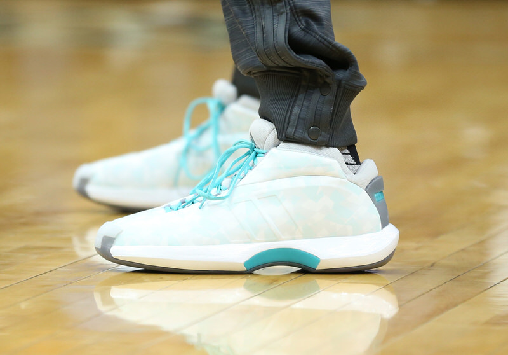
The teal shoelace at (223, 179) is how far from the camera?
47.3 inches from the camera.
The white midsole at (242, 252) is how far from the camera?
46.0 inches from the camera.
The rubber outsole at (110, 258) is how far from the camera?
46.2 inches from the camera.
